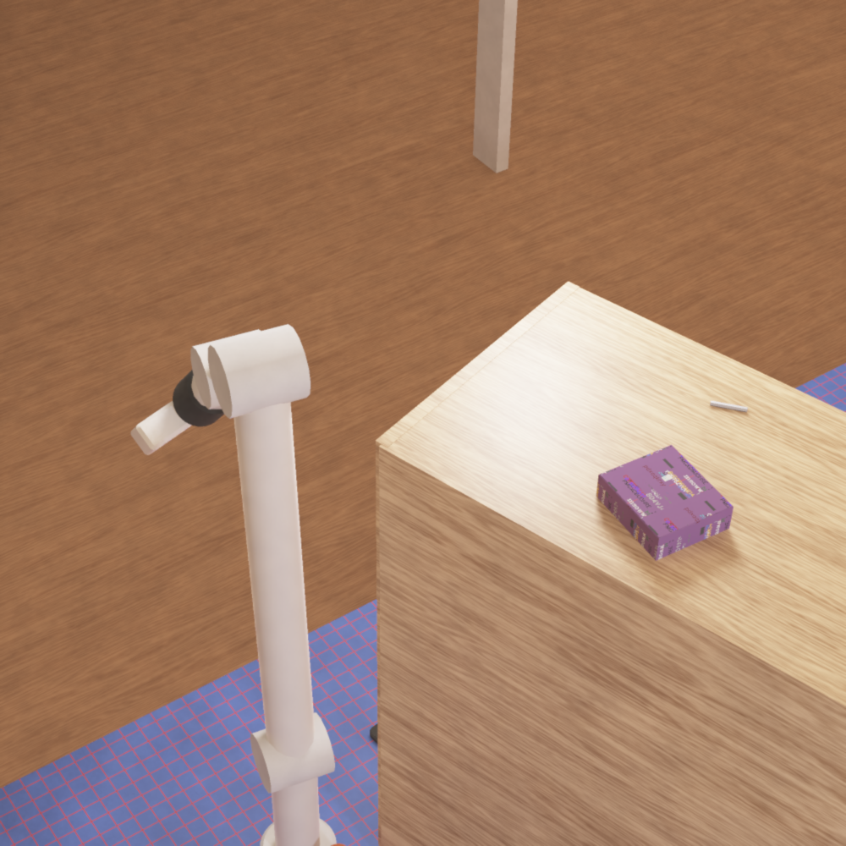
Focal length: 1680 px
Next, the distance between the spot at pixel 302,821 and the spot at pixel 228,601. I need it in cm. No need to be exact.
Answer:
133cm
Could you tell me how far apart the spot at pixel 415,809 and the box at 664,502 really are in cm? No need to be exact.
Answer:
56cm
what's the real distance the spot at pixel 385,526 to the spot at pixel 384,803
I need it in cm. No need to be exact.
Answer:
42cm
Let me know the depth of the box at 664,502. I need it in cm. No need to be exact.
Answer:
138cm
So how far away from us is the spot at pixel 276,831 in this picture in cm? No need to be exact.
Answer:
182cm
The spot at pixel 276,831 from the spot at pixel 370,669, distance in cm? No need to be exact.
Answer:
31cm
which one closer to camera, the spot at pixel 370,669 or the spot at pixel 302,821?
Answer:
the spot at pixel 302,821
What distance separates the spot at pixel 384,803 from the camera in cm? No need to be exact.
Answer:
181cm
